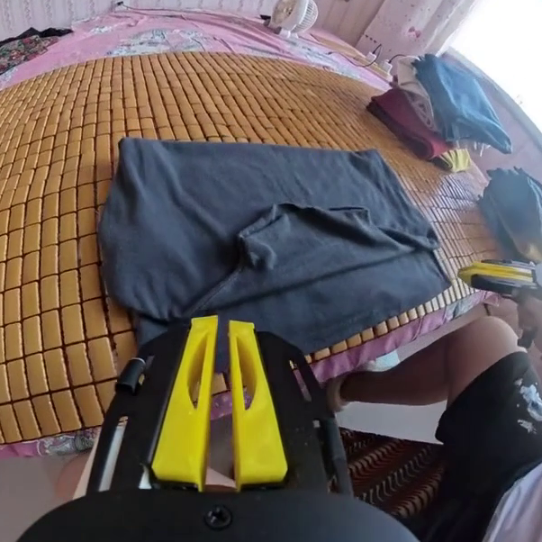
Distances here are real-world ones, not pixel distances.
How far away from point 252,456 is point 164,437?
0.085 feet

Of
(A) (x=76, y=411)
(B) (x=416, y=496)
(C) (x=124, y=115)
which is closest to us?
(A) (x=76, y=411)

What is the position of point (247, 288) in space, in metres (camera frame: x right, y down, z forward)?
(-0.027, 0.020, 0.295)

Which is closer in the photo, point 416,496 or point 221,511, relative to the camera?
point 221,511

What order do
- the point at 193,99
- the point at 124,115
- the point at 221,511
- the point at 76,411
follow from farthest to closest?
the point at 193,99, the point at 124,115, the point at 76,411, the point at 221,511

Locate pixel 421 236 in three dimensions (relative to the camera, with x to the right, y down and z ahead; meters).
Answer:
(0.300, -0.077, 0.468)

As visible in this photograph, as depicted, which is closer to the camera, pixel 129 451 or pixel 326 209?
pixel 129 451

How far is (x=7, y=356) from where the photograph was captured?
0.546 ft

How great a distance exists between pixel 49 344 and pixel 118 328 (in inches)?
3.25

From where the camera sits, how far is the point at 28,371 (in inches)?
6.70

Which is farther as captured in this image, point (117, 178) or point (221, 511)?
point (117, 178)

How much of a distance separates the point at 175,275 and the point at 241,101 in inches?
18.17

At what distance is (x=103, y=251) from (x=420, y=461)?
64.0cm

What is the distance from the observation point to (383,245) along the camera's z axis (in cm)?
41.7

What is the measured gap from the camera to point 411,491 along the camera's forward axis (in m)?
0.29

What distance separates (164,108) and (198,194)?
0.856 ft

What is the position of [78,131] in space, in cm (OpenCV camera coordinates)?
(-32.5, -27.2, 34.0)

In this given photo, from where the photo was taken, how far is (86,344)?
208 mm

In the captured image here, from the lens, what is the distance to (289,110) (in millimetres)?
556

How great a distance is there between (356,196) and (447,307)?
275 mm

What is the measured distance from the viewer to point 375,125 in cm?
69.2

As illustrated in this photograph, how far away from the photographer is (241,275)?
300 mm

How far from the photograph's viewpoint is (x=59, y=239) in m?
0.25
